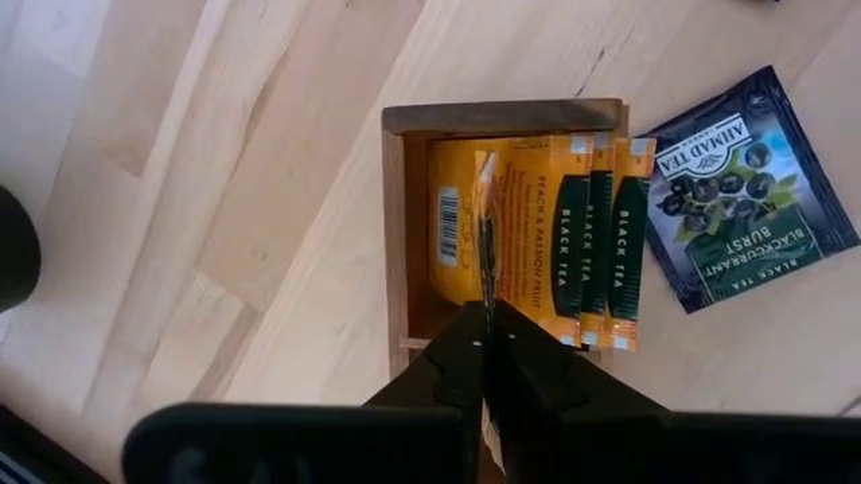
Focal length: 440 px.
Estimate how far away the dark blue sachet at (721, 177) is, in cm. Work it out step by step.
Actual span ~ 7.4 cm
Opposite edges: (688, 112), (773, 278)
Span in the image = sqrt((773 - 688)**2 + (278 - 112)**2) = 186 px
Distance = focal length * actual span / span in the image = 440 * 7.4 / 186 = 17.5 cm
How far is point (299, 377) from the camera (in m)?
0.229
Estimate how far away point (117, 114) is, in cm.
22.0
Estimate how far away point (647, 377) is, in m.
0.192
